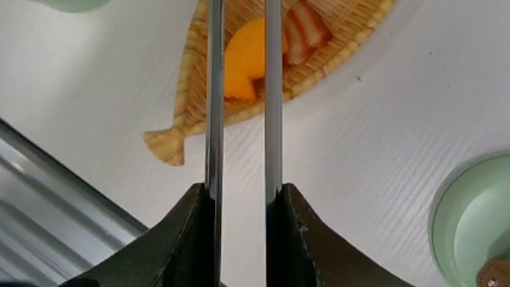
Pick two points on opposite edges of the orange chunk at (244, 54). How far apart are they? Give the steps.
Physical size ~ 4.9 cm
Endpoints: (244, 24), (244, 101)
Size in pixels = 101 - 24 = 77 px
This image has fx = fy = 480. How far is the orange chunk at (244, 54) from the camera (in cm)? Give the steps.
Depth = focal length * physical size / size in pixels = 480 * 4.9 / 77 = 30.5 cm
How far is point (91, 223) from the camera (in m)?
0.365
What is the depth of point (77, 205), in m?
0.366
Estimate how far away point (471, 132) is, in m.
0.315
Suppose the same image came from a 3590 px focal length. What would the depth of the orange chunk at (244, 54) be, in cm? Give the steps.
Depth = focal length * physical size / size in pixels = 3590 * 4.9 / 77 = 228.5 cm
